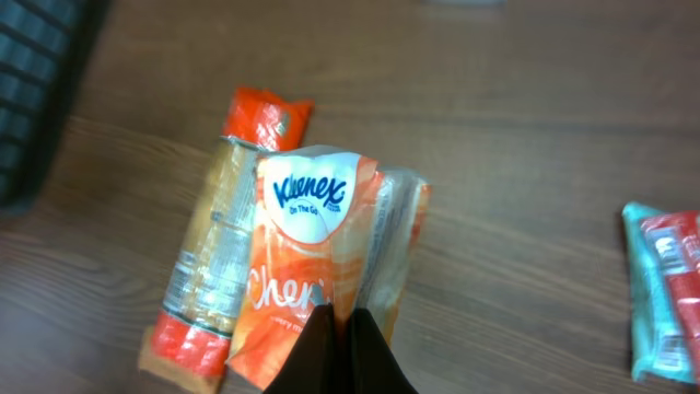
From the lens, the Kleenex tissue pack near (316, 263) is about 97 millimetres away.
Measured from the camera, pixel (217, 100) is 409 millimetres away.
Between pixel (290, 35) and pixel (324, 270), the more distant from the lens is pixel (290, 35).
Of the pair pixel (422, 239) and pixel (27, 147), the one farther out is pixel (27, 147).
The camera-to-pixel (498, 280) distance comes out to 307 millimetres.
